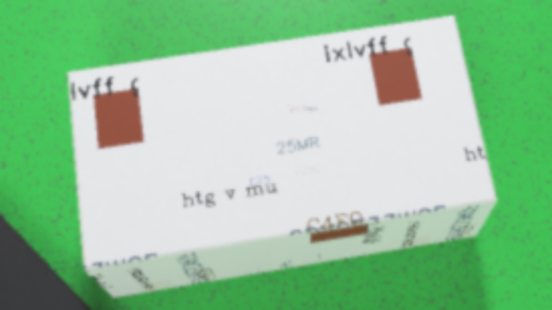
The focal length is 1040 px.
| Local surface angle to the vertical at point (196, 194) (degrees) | 90 |
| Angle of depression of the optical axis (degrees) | 72 |
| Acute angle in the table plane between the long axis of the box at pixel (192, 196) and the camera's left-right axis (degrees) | 9 |
